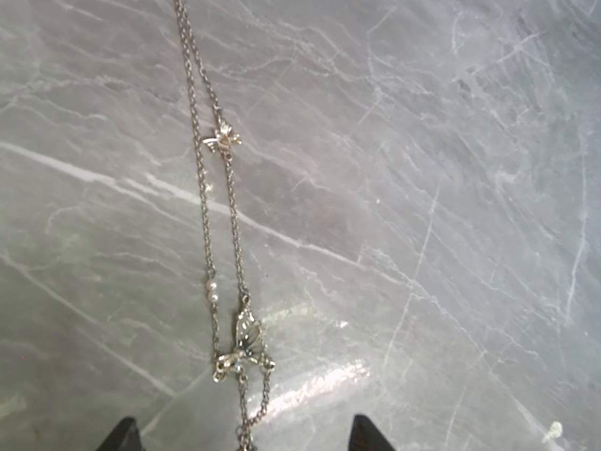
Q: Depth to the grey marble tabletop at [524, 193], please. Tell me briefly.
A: That's 18.7 centimeters.
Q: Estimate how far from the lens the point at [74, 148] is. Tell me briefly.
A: Approximately 9.9 centimeters.
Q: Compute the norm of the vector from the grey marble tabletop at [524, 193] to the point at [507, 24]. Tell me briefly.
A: That's roughly 7.5 centimeters.
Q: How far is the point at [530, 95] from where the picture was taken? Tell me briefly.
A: Estimated at 19.2 centimeters.
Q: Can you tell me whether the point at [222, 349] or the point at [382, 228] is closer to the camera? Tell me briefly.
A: Pretty sure it's the point at [222, 349].
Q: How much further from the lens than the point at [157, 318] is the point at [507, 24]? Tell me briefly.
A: Something like 7.9 centimeters.
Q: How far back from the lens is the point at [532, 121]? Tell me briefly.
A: Estimated at 19.2 centimeters.
